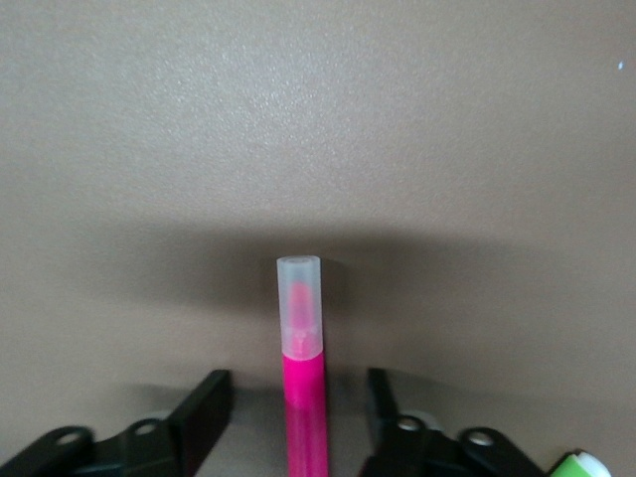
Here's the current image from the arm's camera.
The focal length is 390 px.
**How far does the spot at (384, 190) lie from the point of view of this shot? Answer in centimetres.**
It's 14.0 centimetres away.

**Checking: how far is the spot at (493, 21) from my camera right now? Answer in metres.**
Estimated at 0.132 metres.

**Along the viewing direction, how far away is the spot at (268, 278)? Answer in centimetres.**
It's 14.3 centimetres away.

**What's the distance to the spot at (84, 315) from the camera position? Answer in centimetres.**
14.1 centimetres from the camera.

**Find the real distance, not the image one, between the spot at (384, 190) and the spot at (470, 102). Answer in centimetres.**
Just about 4.3 centimetres.

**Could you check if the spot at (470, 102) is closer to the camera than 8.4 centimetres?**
No

